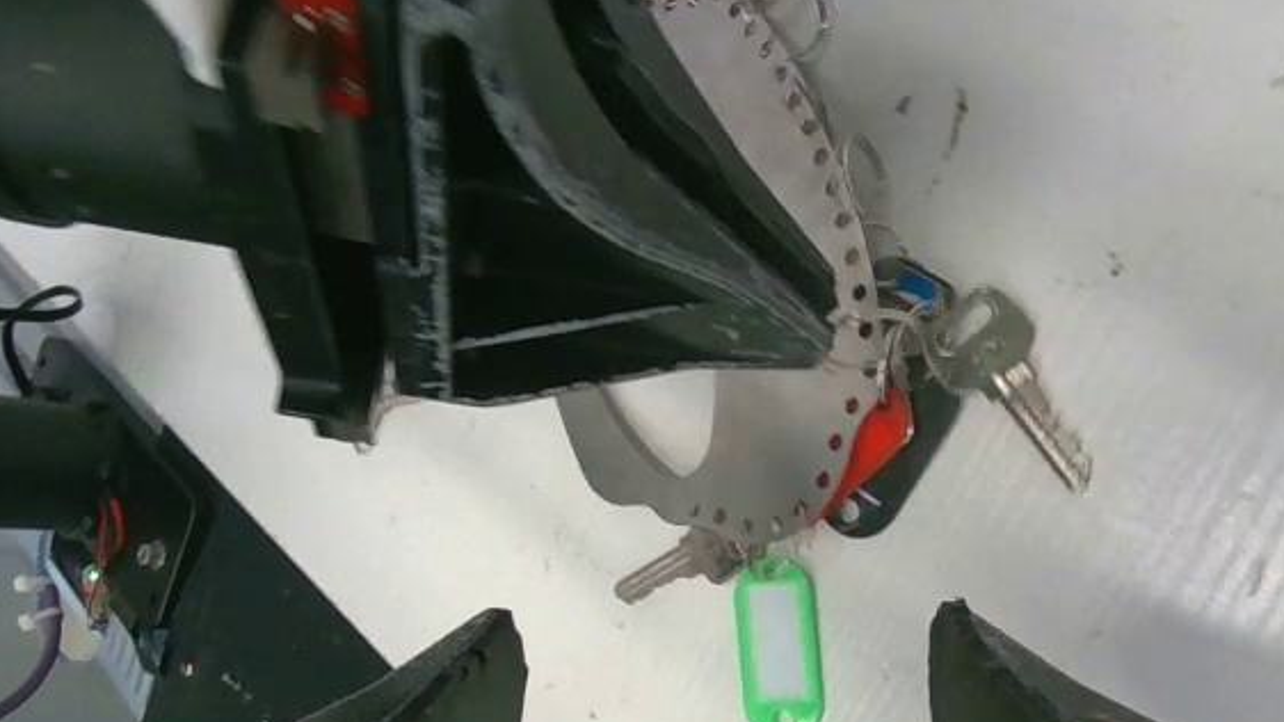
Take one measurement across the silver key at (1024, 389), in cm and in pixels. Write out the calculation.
Actual size ≈ 4.5 cm
Endpoints: (950, 315), (1084, 449)
Apparent size = √((1084 − 950)² + (449 − 315)²) = 190 px
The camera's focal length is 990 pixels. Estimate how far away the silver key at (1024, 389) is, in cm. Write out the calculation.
Depth = focal length × actual size / apparent size = 990 × 4.5 / 190 = 23.4 cm
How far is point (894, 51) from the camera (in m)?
0.253
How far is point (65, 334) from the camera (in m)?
0.532
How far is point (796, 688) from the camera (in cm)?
25.6
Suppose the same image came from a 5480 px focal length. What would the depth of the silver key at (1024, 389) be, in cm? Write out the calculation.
Depth = focal length × actual size / apparent size = 5480 × 4.5 / 190 = 129.8 cm
